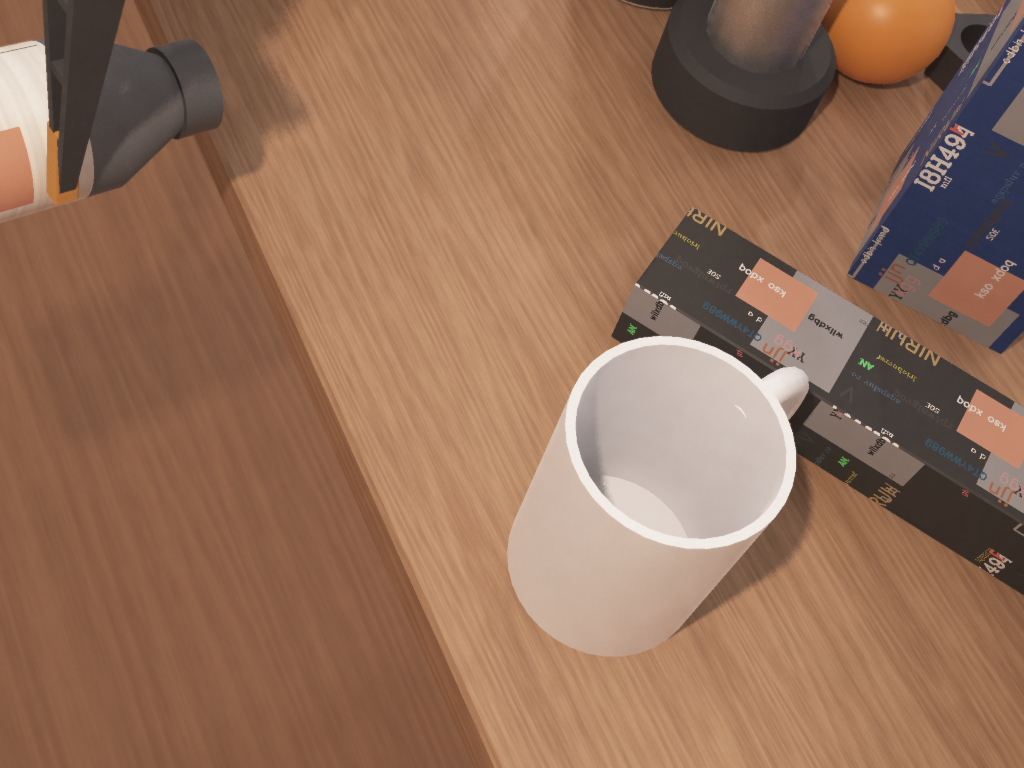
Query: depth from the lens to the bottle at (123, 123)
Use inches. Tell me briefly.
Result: Close to 15.3 inches.
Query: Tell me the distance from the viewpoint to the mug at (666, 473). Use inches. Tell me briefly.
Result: Somewhere near 18.0 inches.
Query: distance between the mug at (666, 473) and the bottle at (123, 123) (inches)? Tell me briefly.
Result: About 8.5 inches, straight-line.
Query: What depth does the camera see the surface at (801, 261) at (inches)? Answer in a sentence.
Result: The camera is 21.5 inches from the surface at (801, 261).
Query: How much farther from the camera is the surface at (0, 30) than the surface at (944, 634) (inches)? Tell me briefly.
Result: 39.2 inches behind.
